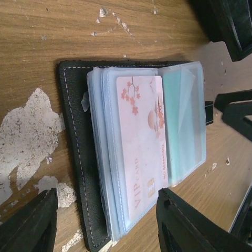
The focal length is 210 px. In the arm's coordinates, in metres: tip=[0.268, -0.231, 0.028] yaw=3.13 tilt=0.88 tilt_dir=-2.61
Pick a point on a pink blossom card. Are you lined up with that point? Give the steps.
Pink blossom card: pixel (140, 157)
Spot straight below the gripper: (83, 193)
Gap right in the image ≈ 0.039 m
Gap up in the image ≈ 0.014 m
Image right, in the arm's axes = (cos(yaw), sin(yaw)) = (cos(3.13), sin(3.13)) = (-1.000, 0.012)
Image up, in the arm's axes = (-sin(yaw), cos(yaw)) = (-0.012, -1.000)
Move = gap right * image right + gap up * image up = 0.039 * (-1.000, 0.012) + 0.014 * (-0.012, -1.000) = (-0.039, -0.014) m
Target = tip + move = (0.268, -0.231) + (-0.039, -0.014) = (0.229, -0.245) m
Distance to move = sqrt((-0.039)^2 + (-0.014)^2) = 0.041 m
Lined up (within 0.02 m)? 0.041 >= 0.02, so no
